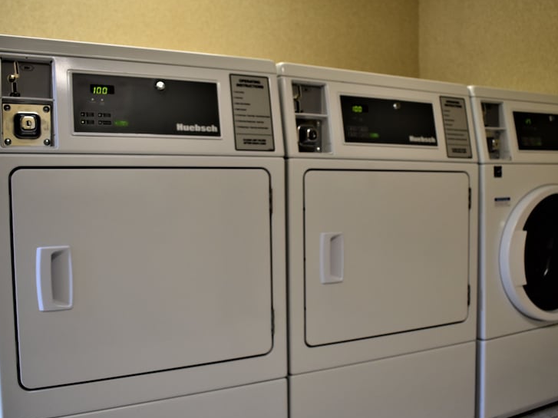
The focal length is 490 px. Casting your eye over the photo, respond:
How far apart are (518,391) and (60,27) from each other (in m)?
2.67

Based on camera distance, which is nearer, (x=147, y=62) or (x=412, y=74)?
(x=147, y=62)

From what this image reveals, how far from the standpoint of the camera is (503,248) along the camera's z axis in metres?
2.00

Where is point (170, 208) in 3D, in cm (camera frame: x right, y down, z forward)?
(-33, 0, 150)

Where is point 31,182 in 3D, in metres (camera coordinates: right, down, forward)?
(-0.67, -0.07, 1.35)

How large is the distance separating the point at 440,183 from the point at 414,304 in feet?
1.58

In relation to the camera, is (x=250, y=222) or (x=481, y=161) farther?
(x=481, y=161)

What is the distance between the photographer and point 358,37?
319cm

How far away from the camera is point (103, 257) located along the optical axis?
1424mm

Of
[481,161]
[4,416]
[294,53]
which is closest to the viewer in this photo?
[4,416]

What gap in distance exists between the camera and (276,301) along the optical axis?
5.34 feet

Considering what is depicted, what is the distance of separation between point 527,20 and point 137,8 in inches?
83.0

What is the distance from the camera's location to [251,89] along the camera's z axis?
164 cm

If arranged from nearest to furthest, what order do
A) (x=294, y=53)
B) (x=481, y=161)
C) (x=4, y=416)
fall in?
(x=4, y=416) < (x=481, y=161) < (x=294, y=53)

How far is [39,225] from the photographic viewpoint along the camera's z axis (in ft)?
4.46

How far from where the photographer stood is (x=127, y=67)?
1492mm

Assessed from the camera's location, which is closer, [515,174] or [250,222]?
[250,222]

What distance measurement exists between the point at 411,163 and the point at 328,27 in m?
1.57

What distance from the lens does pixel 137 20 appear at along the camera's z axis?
2.54m

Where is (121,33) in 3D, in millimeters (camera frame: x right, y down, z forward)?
(-785, -878, 2507)

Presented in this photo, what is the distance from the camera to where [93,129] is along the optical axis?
1435 millimetres

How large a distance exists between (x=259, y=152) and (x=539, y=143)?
1.34 meters

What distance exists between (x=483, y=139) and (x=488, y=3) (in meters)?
1.41
